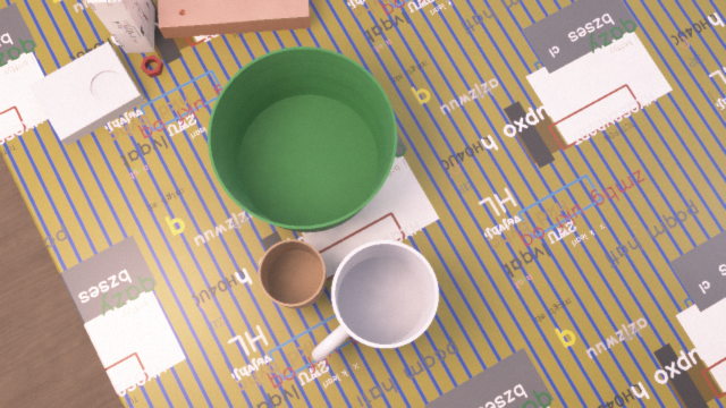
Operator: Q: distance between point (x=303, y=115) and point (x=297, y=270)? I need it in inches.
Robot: 5.3
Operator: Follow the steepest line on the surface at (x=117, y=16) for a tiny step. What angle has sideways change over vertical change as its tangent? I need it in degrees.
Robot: 0
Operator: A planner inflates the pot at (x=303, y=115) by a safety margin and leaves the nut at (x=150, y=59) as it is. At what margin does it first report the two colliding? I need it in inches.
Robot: 3.4
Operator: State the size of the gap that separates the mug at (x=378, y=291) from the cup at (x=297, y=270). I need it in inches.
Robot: 0.3
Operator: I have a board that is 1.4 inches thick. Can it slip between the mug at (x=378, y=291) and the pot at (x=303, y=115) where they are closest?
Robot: Nope.
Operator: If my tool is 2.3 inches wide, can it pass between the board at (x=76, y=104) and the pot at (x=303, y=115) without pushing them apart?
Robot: Yep.
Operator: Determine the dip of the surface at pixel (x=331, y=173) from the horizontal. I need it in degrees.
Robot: 0
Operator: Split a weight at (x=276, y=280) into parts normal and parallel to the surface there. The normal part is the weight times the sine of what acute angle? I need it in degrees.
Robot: 90
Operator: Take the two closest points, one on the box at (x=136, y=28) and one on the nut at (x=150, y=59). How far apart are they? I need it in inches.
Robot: 0.2
